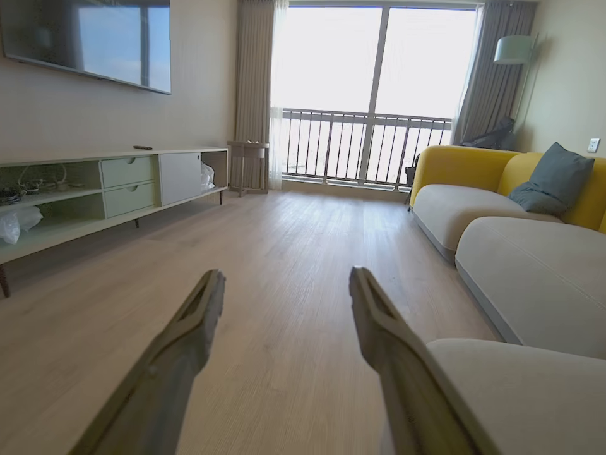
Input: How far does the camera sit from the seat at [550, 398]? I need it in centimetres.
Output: 37.2 centimetres
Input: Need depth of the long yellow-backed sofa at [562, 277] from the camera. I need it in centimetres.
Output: 83.8 centimetres
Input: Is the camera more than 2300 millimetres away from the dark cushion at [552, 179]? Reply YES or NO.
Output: NO
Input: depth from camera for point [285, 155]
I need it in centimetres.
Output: 363.4 centimetres
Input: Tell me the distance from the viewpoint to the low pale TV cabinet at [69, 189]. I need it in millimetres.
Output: 1291 millimetres
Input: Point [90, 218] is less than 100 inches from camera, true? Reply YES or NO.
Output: YES
